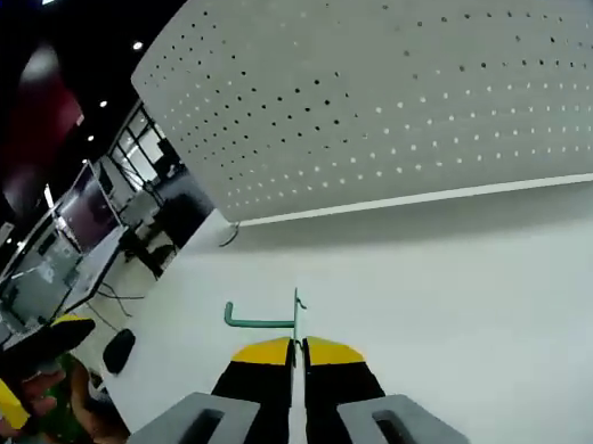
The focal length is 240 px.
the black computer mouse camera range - 0.292 metres
